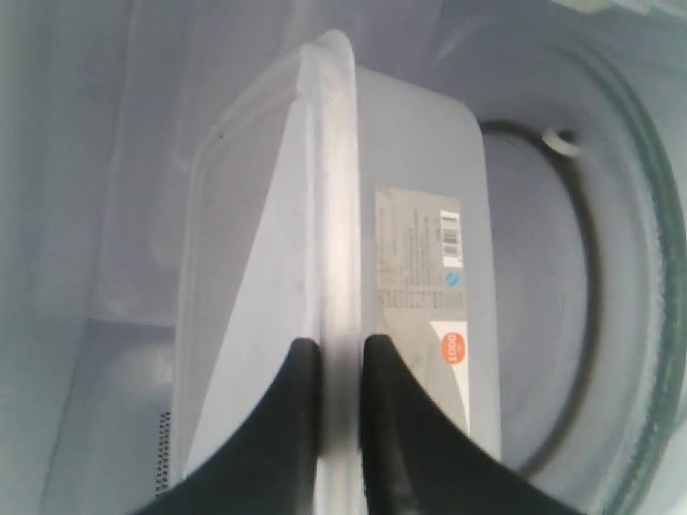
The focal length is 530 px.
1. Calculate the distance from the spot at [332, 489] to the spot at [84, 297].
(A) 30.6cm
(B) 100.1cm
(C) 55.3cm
A
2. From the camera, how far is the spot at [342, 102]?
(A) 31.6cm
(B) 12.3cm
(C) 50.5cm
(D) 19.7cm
B
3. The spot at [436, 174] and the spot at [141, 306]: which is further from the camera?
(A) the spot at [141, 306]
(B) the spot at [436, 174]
A
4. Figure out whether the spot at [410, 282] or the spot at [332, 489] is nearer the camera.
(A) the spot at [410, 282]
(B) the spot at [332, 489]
B
